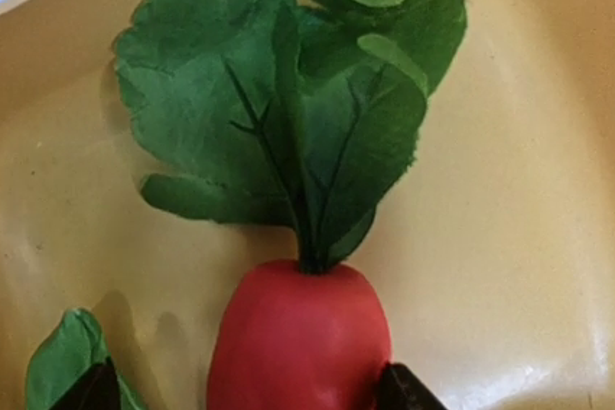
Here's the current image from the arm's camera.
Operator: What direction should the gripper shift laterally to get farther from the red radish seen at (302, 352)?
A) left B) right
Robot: A) left
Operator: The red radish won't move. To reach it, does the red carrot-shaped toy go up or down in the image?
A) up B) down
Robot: B) down
